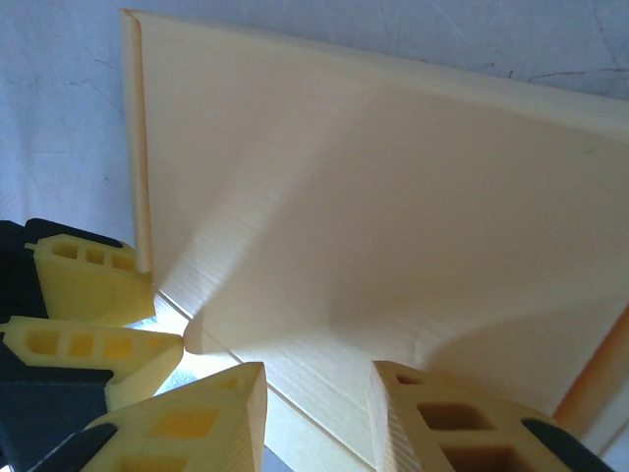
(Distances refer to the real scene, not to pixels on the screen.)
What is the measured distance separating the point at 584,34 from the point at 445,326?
73mm

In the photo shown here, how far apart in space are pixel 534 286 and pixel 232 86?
0.08 meters

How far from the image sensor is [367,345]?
0.308ft

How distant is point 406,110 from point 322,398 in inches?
3.22

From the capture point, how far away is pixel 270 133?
9.5 centimetres

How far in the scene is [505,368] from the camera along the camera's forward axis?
7.2 cm

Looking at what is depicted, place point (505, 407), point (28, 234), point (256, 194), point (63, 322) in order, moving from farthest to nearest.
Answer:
point (28, 234) > point (63, 322) > point (256, 194) > point (505, 407)

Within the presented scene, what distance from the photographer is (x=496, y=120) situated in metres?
0.06

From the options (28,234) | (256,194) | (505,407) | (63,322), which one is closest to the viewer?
(505,407)

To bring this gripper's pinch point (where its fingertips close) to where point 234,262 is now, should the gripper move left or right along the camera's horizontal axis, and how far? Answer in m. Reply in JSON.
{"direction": "left", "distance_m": 0.025}

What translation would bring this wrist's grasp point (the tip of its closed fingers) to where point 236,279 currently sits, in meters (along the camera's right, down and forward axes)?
(-0.024, -0.022, 0.028)

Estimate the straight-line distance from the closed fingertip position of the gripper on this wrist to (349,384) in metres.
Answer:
0.01

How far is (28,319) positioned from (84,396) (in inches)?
1.33

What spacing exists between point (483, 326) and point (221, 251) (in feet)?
0.26

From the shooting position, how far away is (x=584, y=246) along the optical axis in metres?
0.06

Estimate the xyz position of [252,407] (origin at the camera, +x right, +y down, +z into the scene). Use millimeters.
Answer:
(-11, 34, 76)

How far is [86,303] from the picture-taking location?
0.17 metres

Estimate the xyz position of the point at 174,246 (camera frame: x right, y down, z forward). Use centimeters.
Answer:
(-4.9, 0.3, 14.1)

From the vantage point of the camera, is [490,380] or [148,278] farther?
[148,278]

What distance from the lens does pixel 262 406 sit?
89mm

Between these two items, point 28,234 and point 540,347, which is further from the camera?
point 28,234

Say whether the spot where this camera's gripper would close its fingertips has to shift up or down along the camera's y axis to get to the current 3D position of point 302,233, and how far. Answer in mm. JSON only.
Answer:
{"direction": "up", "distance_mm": 36}

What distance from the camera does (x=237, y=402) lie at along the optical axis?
0.07 m

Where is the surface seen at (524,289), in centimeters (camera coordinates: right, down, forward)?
(3.7, 0.9, 6.7)

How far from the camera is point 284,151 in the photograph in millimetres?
94

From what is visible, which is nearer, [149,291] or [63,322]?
[63,322]

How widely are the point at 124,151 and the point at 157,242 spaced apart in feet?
0.35
